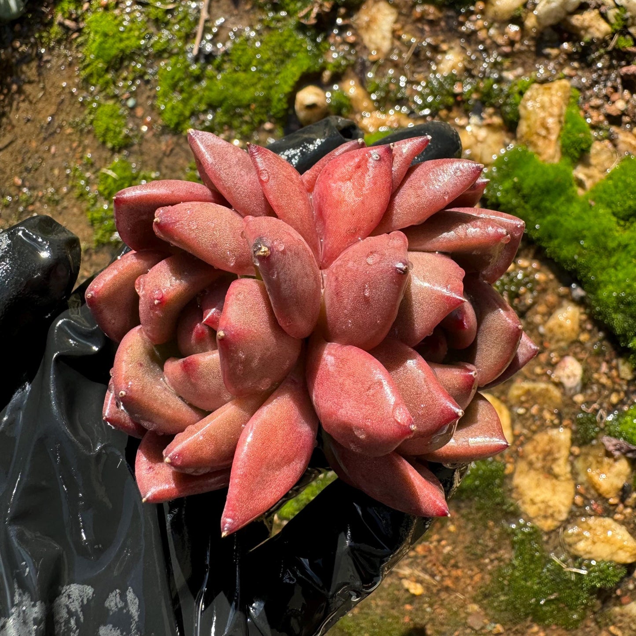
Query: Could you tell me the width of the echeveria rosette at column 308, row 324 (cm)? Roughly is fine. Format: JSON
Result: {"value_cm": 7}
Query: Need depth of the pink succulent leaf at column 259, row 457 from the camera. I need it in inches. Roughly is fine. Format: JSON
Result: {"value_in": 7}
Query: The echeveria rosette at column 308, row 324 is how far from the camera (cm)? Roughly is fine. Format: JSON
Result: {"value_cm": 17}
